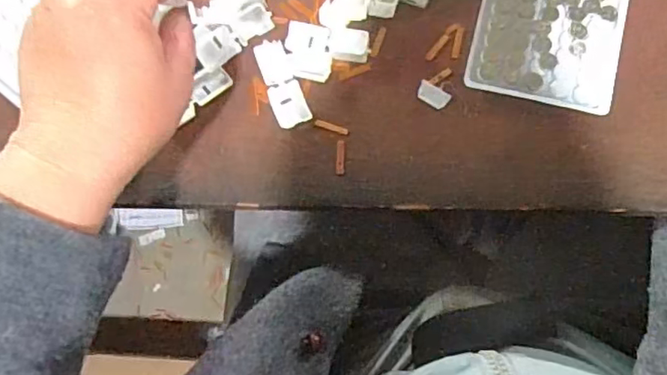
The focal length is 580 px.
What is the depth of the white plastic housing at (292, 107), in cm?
38.0
